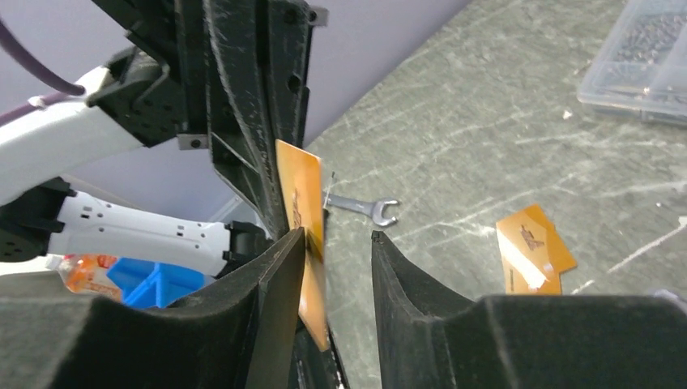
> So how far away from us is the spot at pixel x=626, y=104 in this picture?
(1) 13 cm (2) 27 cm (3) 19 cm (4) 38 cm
4
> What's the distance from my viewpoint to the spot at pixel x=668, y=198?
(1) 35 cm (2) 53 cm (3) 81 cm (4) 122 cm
1
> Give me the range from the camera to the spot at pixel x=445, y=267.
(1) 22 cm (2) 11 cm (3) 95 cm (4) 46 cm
4
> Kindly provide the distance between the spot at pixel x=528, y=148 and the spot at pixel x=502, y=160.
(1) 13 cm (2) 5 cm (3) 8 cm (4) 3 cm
4
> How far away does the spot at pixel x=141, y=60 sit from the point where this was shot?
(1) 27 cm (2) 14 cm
1
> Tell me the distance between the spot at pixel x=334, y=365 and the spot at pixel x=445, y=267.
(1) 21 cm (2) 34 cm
1
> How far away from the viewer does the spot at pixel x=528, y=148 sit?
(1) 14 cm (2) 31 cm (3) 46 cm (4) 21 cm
3
